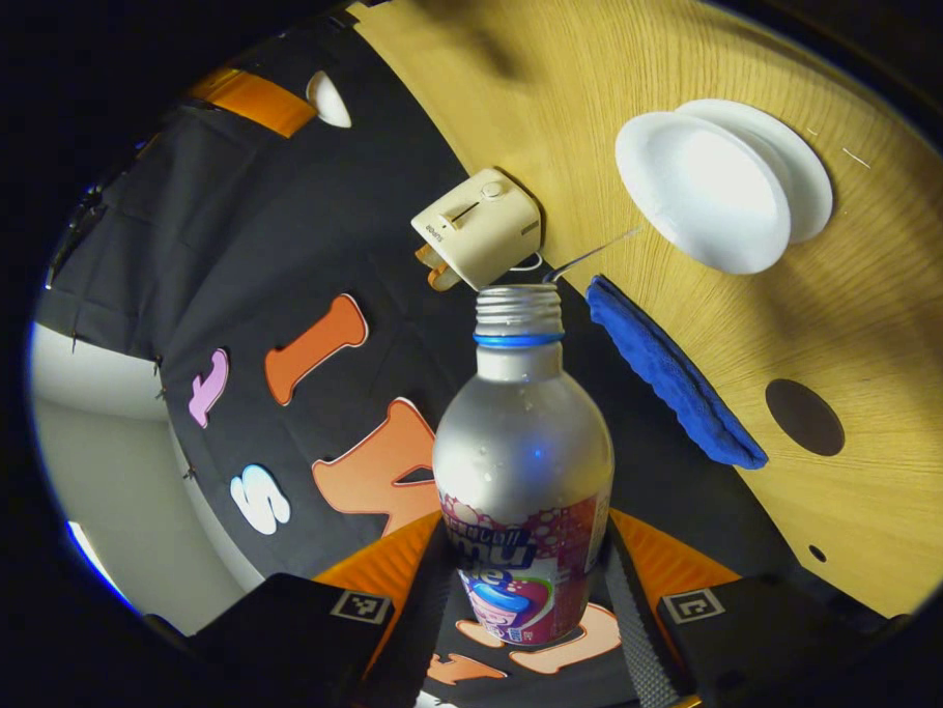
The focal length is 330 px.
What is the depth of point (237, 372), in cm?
59.3
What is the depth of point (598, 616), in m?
0.443
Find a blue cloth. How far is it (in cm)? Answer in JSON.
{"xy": [644, 343], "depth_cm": 40.6}
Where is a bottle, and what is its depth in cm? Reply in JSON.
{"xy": [524, 452], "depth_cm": 8.9}
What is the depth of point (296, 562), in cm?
54.4
